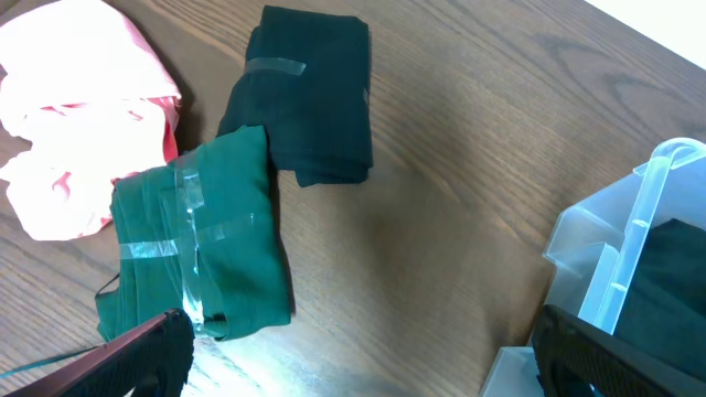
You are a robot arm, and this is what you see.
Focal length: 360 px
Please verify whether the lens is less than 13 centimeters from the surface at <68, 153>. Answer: no
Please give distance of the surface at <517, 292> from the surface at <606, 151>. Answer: roughly 207 millimeters
